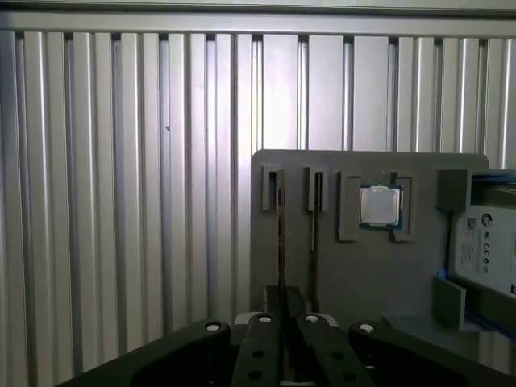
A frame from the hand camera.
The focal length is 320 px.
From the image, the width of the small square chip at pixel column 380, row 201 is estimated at 1.3 inches.
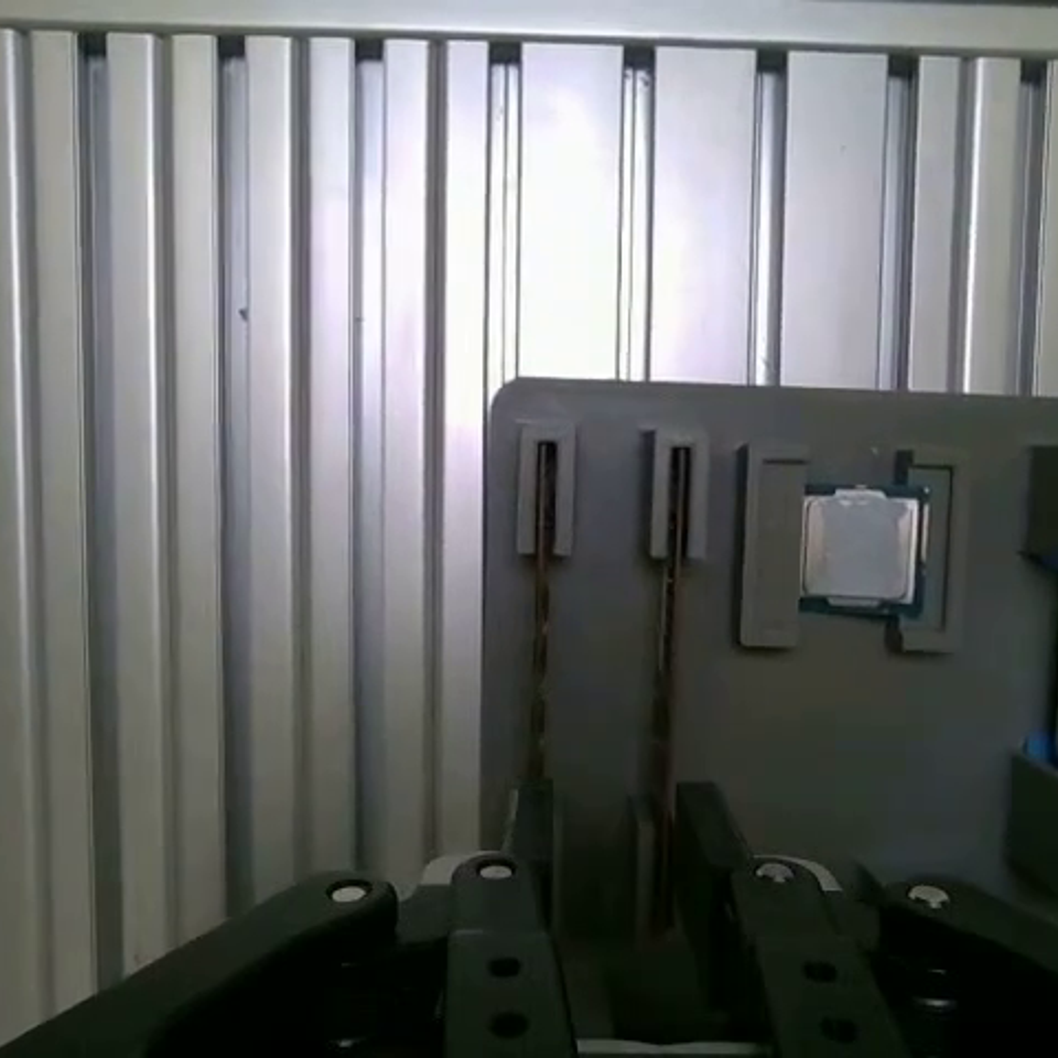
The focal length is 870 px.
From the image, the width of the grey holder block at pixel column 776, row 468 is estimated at 0.7 inches.
